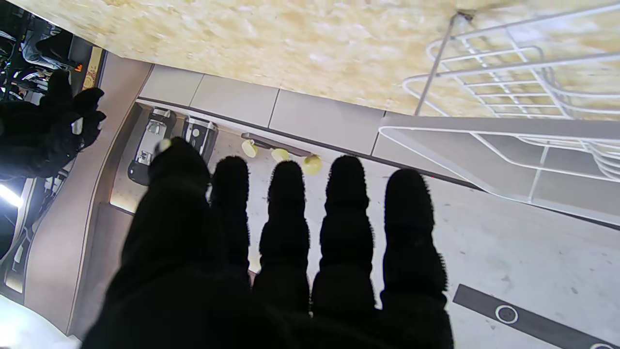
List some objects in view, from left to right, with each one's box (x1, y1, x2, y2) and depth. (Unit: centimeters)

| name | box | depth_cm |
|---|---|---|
| gray metal device | [127, 107, 176, 186] | 69.8 |
| gray metal device | [183, 116, 218, 163] | 65.8 |
| yellow round object | [241, 140, 258, 158] | 61.9 |
| yellow round object | [271, 148, 290, 162] | 59.5 |
| yellow round object | [302, 155, 322, 175] | 56.8 |
| white wire dish rack | [380, 1, 620, 214] | 26.2 |
| dark gray strip | [452, 285, 620, 349] | 42.0 |

